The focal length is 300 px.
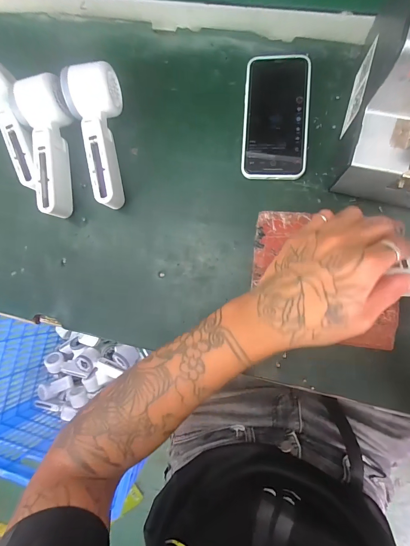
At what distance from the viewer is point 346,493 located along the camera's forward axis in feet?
1.25

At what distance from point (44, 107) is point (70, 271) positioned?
198mm

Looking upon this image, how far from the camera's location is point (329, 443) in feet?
1.46

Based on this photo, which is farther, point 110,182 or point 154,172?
point 154,172

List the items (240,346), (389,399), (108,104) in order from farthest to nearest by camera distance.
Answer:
(389,399)
(108,104)
(240,346)

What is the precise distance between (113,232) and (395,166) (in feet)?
1.04

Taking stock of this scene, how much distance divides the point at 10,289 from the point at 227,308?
31.6cm

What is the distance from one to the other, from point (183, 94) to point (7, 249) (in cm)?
31.2

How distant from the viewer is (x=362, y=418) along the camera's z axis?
18.34 inches

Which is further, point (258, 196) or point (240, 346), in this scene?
point (258, 196)

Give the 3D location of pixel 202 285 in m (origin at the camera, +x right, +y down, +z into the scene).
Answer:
(-0.003, 0.015, 0.365)

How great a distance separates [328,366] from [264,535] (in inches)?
10.74

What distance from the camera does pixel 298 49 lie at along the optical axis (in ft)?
1.19

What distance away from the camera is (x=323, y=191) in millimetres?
357

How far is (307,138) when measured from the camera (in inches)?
13.93

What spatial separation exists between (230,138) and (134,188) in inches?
5.33

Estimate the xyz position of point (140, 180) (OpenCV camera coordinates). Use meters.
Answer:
(-0.083, -0.119, 0.391)

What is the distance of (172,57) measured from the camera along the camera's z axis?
1.267 feet

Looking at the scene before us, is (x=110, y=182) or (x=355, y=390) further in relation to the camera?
(x=355, y=390)

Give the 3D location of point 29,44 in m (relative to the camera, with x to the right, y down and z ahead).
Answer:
(-0.228, -0.297, 0.395)

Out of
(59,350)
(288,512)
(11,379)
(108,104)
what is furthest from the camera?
(59,350)

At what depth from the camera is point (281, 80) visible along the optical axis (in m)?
0.36

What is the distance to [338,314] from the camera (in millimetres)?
229
